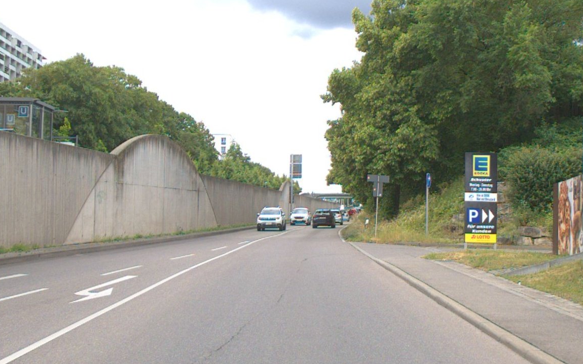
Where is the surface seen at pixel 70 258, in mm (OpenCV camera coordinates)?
(-6417, 2121, 23679)

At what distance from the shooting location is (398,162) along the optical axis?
41.5 meters

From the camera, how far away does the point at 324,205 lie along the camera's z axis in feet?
217

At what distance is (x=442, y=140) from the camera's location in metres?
44.5

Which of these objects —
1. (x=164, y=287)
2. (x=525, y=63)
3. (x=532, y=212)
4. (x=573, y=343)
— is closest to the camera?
(x=573, y=343)

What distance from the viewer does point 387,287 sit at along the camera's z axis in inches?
601

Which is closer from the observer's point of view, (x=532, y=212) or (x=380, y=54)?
(x=532, y=212)

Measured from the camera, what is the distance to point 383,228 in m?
39.7

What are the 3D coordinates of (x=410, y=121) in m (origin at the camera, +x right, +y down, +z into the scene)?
(6.12, -2.96, 42.13)

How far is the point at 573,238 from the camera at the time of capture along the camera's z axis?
2315cm

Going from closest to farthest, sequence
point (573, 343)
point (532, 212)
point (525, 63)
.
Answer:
1. point (573, 343)
2. point (532, 212)
3. point (525, 63)

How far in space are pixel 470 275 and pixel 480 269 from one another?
77.0 inches

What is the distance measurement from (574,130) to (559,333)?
34499 mm

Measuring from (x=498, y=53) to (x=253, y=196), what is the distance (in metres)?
34.8

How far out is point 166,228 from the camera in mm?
40663

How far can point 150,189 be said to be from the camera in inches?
1482

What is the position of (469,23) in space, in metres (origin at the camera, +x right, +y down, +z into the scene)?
(8.68, -7.39, 40.24)

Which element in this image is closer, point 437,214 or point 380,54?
point 437,214

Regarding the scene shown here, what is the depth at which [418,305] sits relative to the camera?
12.6m

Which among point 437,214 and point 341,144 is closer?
point 437,214

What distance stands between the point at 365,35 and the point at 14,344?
123ft

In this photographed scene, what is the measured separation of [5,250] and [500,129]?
91.8 ft

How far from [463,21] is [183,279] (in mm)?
27575
